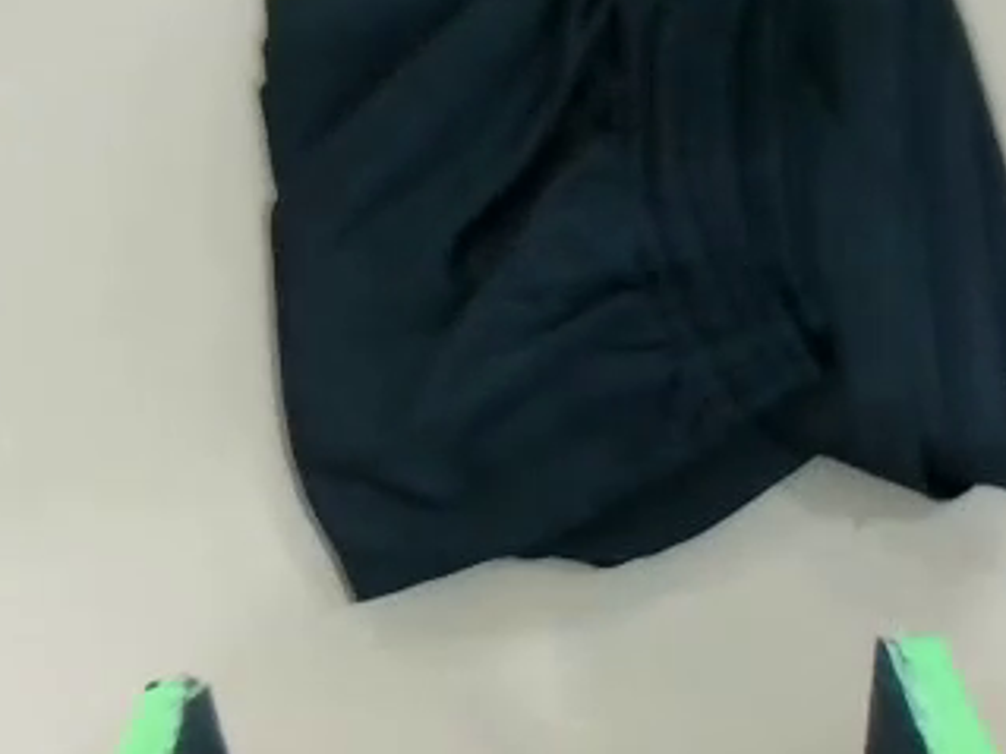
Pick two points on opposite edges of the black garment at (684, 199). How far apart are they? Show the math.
Physical size ≈ 23.7 cm
Edge pixels: (278, 276), (993, 141)
Size in pixels = √((993 - 278)² + (276 - 141)²) = 728 px
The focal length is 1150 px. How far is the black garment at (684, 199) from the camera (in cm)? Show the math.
Depth = focal length × physical size / size in pixels = 1150 × 23.7 / 728 = 37.4 cm
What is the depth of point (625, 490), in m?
0.343
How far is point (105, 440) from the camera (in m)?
0.379
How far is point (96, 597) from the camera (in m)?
0.377
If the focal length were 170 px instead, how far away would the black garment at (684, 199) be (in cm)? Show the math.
Depth = focal length × physical size / size in pixels = 170 × 23.7 / 728 = 5.5 cm
